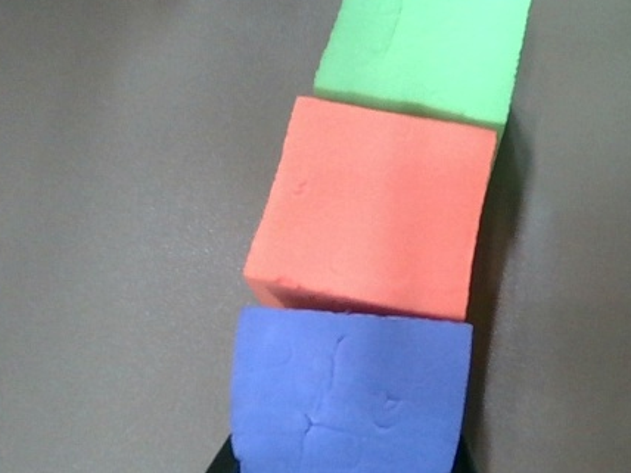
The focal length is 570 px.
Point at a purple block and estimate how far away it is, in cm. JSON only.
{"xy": [347, 401], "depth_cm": 13.7}
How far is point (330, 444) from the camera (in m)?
0.135
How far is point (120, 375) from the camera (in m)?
0.200
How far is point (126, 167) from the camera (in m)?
0.224
